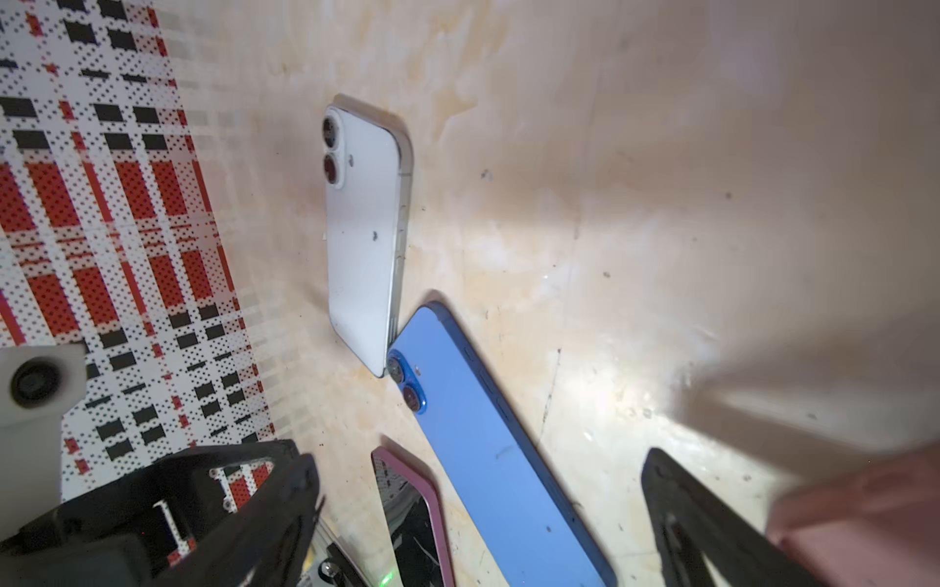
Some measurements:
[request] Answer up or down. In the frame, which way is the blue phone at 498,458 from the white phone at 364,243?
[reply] Down
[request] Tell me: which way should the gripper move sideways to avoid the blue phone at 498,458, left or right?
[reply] Left
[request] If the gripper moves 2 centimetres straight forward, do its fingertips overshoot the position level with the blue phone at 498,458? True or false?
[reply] False
